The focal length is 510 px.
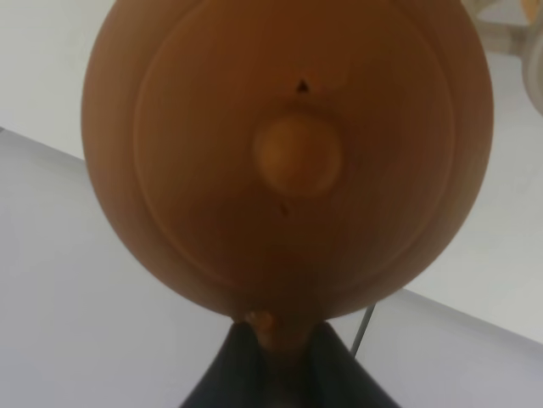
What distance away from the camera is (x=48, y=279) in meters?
0.365

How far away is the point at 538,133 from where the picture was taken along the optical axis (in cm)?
21.7

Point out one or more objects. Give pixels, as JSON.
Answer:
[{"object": "lid", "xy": [298, 157]}]

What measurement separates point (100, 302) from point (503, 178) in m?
0.272

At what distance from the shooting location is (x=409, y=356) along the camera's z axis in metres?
0.332

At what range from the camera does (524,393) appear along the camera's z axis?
33.1 centimetres

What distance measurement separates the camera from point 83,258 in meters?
0.360

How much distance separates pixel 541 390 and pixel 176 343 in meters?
0.241

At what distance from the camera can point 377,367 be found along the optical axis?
0.330 metres

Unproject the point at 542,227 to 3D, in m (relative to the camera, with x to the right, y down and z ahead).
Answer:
(0.135, 0.012, 0.259)

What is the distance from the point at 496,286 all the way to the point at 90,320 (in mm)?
270

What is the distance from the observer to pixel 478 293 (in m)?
0.305

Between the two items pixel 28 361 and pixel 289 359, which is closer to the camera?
pixel 289 359

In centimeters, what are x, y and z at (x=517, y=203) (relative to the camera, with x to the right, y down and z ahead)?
(12.1, 0.0, 25.4)

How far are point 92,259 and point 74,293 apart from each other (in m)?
0.029

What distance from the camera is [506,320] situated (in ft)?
1.026

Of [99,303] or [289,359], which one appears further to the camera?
[99,303]
